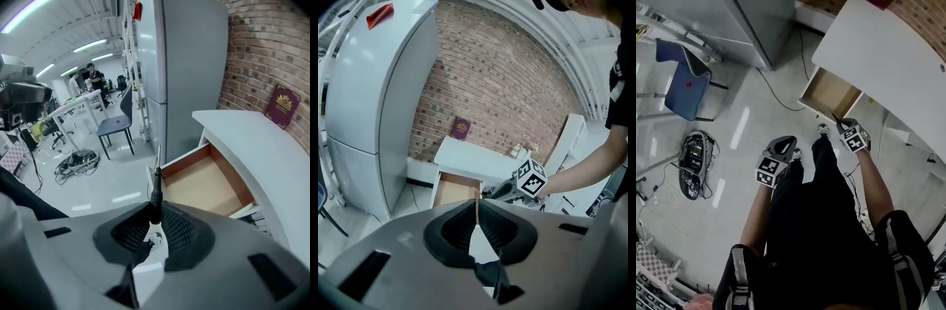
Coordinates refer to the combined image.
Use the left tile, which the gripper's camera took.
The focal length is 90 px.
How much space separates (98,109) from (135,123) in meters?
2.270

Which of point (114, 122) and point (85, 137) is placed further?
point (85, 137)

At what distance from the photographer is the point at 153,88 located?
0.543 metres

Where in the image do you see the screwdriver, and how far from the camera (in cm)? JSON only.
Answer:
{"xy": [156, 182], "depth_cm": 11.8}

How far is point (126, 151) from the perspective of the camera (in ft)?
4.156

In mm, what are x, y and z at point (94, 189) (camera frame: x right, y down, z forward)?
(-694, 387, 895)

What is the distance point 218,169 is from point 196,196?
0.528ft

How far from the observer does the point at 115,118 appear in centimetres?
106.0

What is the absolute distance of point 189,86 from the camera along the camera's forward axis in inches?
19.62

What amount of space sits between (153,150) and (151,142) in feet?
0.379

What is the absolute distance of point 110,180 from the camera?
3.170ft

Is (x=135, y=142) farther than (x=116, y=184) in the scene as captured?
Yes

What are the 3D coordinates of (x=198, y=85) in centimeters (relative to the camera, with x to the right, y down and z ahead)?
(29.8, -47.7, 50.4)

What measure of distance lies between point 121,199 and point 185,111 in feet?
3.179

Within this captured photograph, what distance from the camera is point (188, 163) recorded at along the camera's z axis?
1.391 feet

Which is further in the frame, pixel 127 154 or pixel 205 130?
pixel 127 154

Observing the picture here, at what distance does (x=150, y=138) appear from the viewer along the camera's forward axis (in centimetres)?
125.9

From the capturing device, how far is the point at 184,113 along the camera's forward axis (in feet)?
2.099
